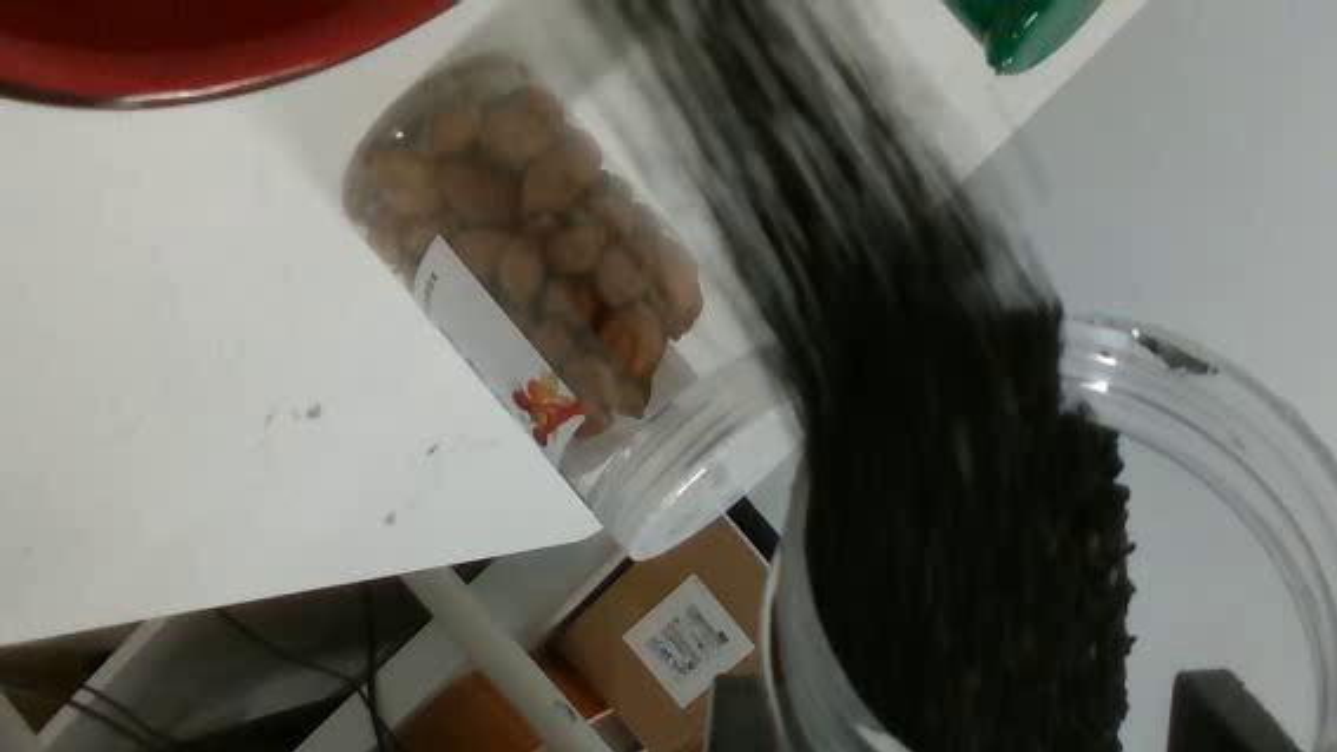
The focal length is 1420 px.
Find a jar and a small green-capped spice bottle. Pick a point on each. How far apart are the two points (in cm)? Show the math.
Jar: pixel (527, 248), depth: about 34.7 cm
Small green-capped spice bottle: pixel (1033, 36), depth: about 30.6 cm
Difference in the image plane: about 12.0 cm
Depth difference = 34.7 - 30.6 = 4.1 cm
Total distance = sqrt(difference in the image plane^2 + depth difference^2) = sqrt(12.0^2 + 4.1^2) = 12.7 cm
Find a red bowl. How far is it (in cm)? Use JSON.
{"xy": [133, 53], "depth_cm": 19.2}
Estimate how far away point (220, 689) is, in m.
1.533
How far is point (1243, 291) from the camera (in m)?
0.912
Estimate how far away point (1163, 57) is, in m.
0.885
